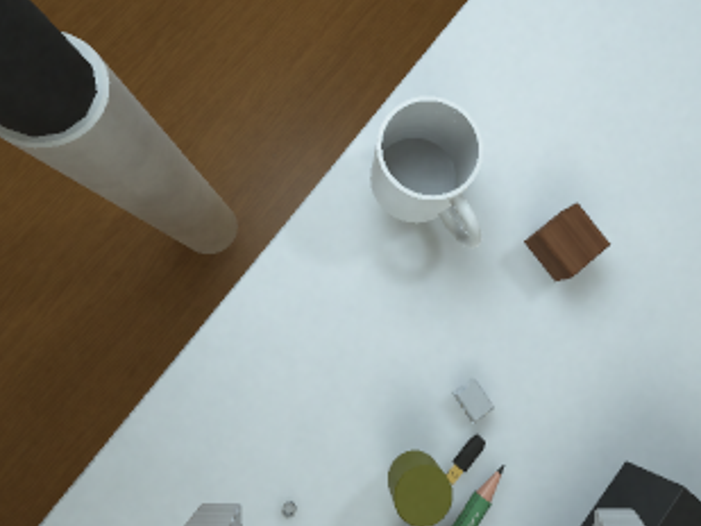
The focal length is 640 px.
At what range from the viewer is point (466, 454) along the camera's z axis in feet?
1.58

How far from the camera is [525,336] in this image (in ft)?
1.64

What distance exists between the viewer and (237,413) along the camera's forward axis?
49.3cm

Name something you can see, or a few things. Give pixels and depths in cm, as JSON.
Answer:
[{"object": "block", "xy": [473, 400], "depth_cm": 47.8}, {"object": "plug", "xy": [466, 456], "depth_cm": 48.1}, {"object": "mug", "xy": [427, 164], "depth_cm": 51.0}, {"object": "cylinder", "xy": [418, 488], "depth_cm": 43.2}]

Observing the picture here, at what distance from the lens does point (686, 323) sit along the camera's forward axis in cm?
50.3
